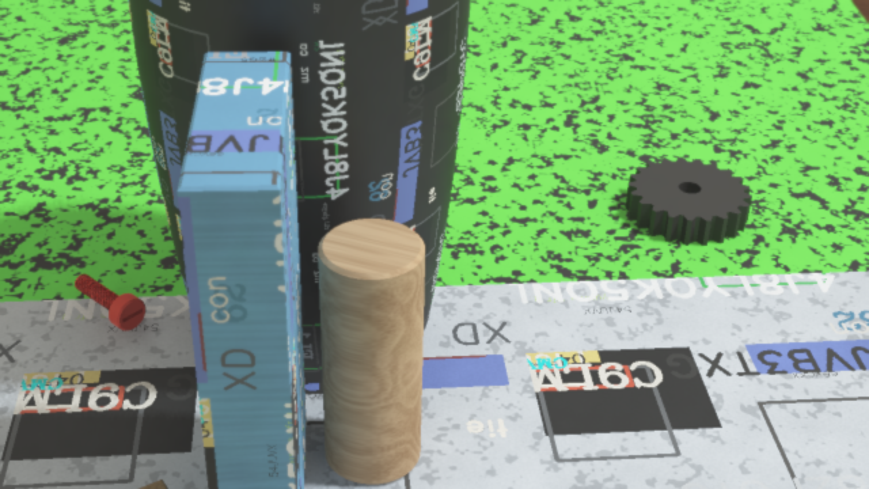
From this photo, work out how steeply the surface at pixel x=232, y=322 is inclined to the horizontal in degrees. ~90°
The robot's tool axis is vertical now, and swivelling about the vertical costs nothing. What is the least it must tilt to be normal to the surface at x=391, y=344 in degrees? ~90°
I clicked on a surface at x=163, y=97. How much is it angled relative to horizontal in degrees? ~88°
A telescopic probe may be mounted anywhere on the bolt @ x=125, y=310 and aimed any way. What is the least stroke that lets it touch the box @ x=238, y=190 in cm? ~6cm
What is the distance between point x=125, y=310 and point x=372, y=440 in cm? ~11cm
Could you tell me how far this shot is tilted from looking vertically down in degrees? ~56°
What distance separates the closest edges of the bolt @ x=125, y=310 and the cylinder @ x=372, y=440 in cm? ~8cm
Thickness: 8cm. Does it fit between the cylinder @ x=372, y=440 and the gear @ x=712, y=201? Yes
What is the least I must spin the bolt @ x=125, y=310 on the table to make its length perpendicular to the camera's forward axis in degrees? ~42°
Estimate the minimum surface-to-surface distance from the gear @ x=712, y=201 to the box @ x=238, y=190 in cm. ~16cm
